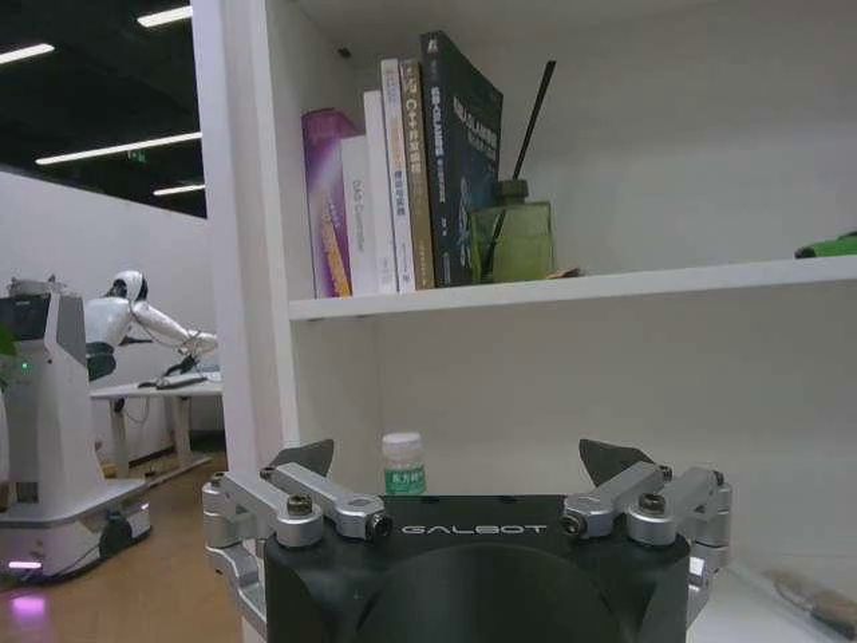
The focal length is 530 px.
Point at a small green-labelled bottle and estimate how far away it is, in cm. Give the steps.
Pixel: (403, 465)
Endpoints: (384, 465), (423, 462)
Apparent span = √((423 - 384)² + (465 - 462)²) = 39 px
Real span ≈ 3.8 cm
Distance from the camera = focal length × real span / apparent span = 530 × 3.8 / 39 = 51.6 cm
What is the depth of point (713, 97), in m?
0.63
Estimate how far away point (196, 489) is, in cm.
338.6
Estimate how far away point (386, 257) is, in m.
0.54
